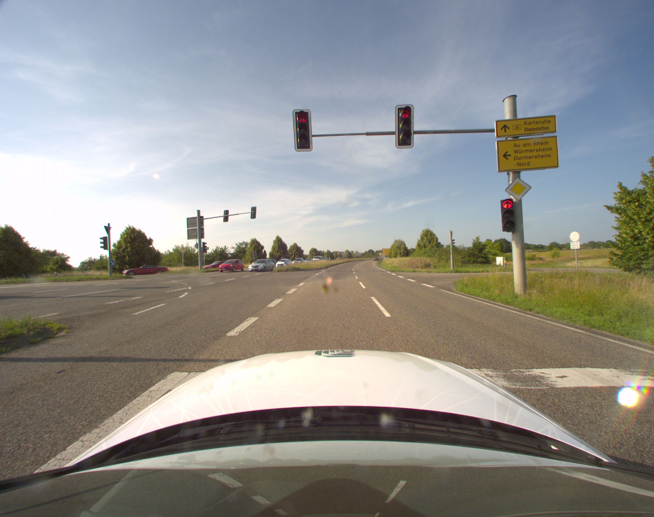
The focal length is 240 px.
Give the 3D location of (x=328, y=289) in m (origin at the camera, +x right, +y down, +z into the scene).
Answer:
(-0.13, 1.55, 11.81)

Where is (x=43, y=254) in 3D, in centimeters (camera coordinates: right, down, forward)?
(-5581, -40, 4746)

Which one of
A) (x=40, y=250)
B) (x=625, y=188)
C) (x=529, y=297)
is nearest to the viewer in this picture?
(x=529, y=297)

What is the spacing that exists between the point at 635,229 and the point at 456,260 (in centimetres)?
1789

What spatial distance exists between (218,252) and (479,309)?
264 feet

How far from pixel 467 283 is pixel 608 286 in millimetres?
4452

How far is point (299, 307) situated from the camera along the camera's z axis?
24.8 feet

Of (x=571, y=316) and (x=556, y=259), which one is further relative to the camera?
(x=556, y=259)

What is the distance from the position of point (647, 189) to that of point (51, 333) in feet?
68.0

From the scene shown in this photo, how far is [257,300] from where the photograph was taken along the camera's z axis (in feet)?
29.5

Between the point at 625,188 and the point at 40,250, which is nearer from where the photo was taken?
the point at 625,188

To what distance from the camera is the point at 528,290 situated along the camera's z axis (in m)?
8.88

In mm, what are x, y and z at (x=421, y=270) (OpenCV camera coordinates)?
(9648, 1437, 26133)

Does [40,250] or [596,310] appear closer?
[596,310]

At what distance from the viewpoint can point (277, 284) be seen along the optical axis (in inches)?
566

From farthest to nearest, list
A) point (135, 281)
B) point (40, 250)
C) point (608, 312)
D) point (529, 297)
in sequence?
point (40, 250) > point (135, 281) > point (529, 297) > point (608, 312)

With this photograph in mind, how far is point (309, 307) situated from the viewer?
7636 mm

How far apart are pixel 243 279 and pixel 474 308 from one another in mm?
15165

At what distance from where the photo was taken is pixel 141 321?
6056 millimetres

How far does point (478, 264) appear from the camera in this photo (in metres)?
27.8

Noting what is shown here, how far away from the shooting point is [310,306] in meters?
7.73

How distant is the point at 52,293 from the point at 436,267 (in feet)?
100

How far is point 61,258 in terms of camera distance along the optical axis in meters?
56.8
